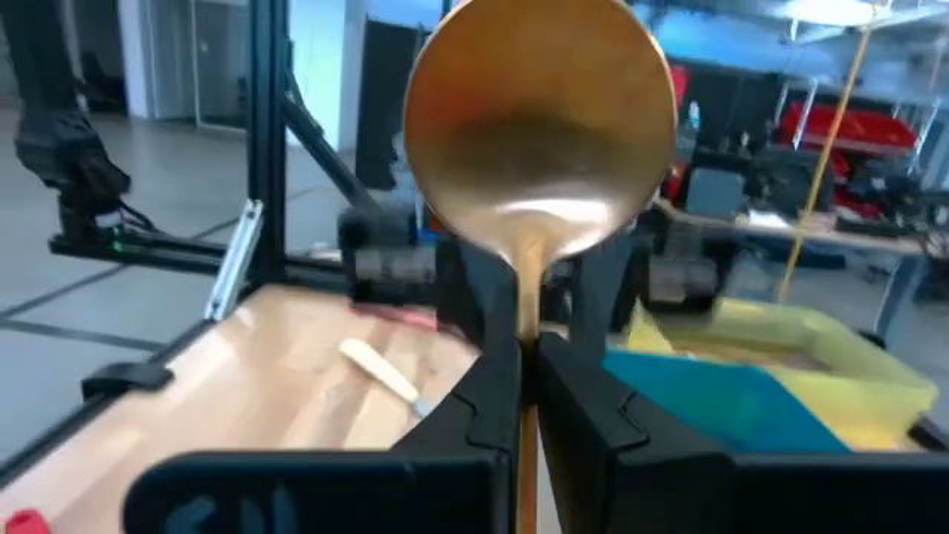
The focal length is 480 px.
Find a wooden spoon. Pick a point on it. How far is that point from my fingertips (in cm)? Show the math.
Where the fingertips would meet: at (523, 352), depth ~ 10.9 cm
Wooden spoon: at (536, 120), depth ~ 11.0 cm
Ahead = object depth - fingertip depth = 11.0 - 10.9 = 0.1 cm
Right of the fingertips ~ 0.3 cm
Down from the fingertips ~ -5.3 cm
Total distance = sqrt(ahead**2 + right**2 + down**2) = sqrt(0.1**2 + 0.3**2 + (-5.3)**2) = 5.3 cm
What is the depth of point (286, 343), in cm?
48.2
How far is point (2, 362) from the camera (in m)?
1.631
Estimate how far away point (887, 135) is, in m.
3.743
